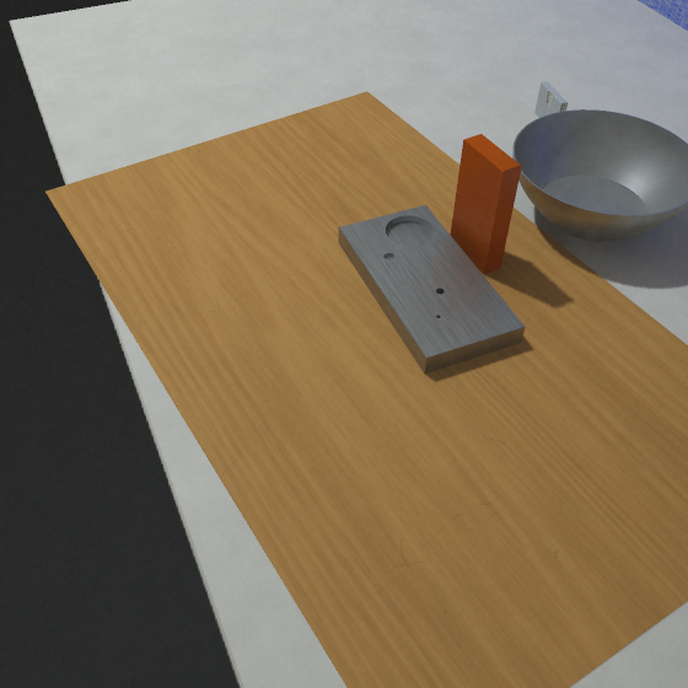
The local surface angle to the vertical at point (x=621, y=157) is 38°.
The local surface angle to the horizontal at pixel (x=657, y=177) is 52°.
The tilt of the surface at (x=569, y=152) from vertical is 39°.
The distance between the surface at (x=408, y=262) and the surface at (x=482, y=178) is 10.3 cm.
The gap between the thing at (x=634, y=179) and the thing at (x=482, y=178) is 4.7 cm.
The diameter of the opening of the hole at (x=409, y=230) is 4.9 cm.
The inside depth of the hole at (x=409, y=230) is 0.7 cm.
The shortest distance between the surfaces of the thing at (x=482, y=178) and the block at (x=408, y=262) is 0.8 cm.
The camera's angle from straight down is 43°.
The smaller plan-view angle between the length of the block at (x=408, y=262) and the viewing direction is 24°.
